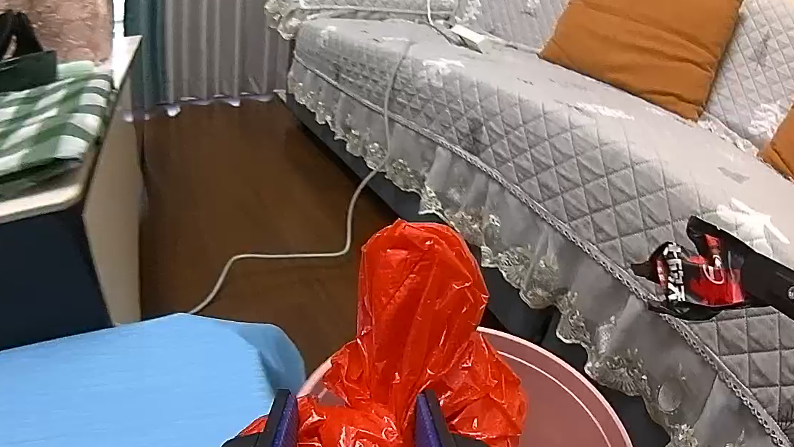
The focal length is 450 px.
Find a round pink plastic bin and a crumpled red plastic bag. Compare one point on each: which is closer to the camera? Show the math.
Round pink plastic bin: pixel (598, 442), depth ≈ 29.8 cm
Crumpled red plastic bag: pixel (402, 398), depth ≈ 12.2 cm
Depths: 12.2 < 29.8
Closer: crumpled red plastic bag
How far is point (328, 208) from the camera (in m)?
1.09
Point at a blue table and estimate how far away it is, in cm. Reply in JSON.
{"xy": [68, 398], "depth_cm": 22.3}
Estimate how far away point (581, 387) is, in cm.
32.1
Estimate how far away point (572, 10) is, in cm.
94.8
